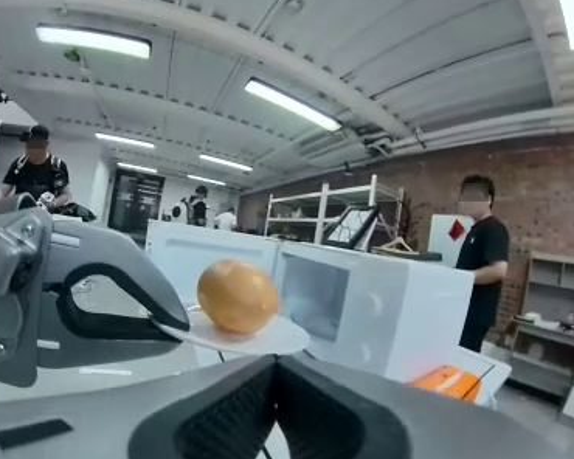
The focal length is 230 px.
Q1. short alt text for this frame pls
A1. Robot gripper at a plate in a workshop

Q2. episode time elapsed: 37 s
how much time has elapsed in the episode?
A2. 37 s

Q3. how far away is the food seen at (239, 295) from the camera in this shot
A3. Approximately 0.16m.

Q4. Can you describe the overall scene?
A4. A wrist or gripper camera looks out over a large indoor workspace with a pale ceiling and a brick wall on the right. Up close, grey gripper parts surround a white plate with a rounded orange-yellow item on it, with white microwave-like boxes behind. Several people in dark or light tops are standing around the room, and there are shelves along the wall.

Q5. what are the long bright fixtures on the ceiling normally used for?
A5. Lighting the room

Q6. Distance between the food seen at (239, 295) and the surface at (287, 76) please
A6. Approximately 2.80m.

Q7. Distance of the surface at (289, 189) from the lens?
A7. Approximately 4.79m.

